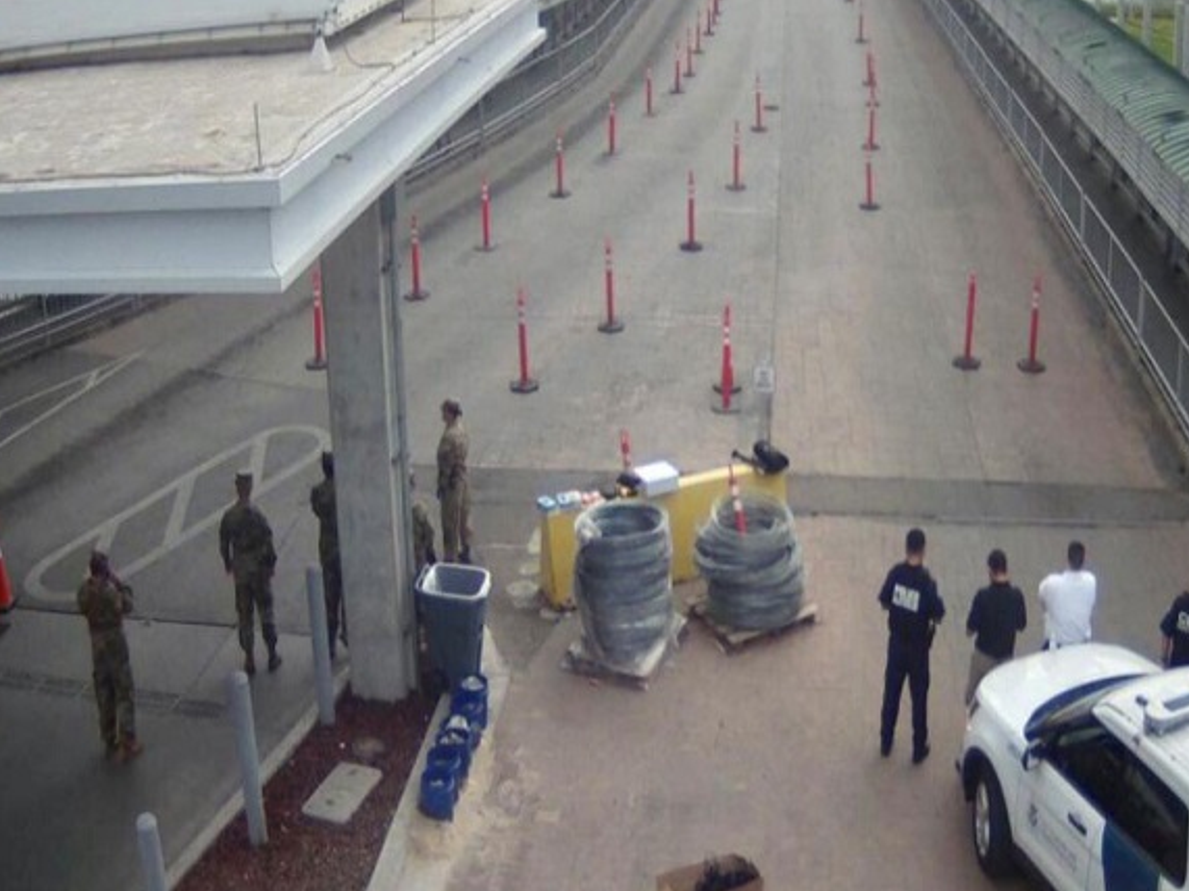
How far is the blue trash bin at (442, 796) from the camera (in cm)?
955.5
